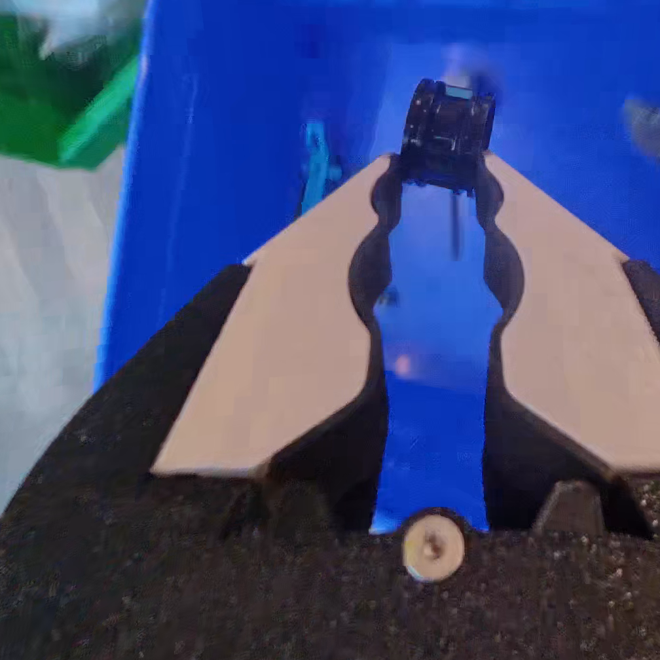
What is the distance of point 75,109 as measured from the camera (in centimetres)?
38.3

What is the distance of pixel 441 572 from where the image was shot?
56 millimetres

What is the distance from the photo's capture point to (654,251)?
218 millimetres

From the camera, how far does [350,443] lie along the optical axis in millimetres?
75

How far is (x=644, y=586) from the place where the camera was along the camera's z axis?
5.0 centimetres

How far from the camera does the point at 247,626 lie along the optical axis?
5.6 centimetres

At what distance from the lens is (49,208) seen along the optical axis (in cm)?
164.3

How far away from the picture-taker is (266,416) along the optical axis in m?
0.076

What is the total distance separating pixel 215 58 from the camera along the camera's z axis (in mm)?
254
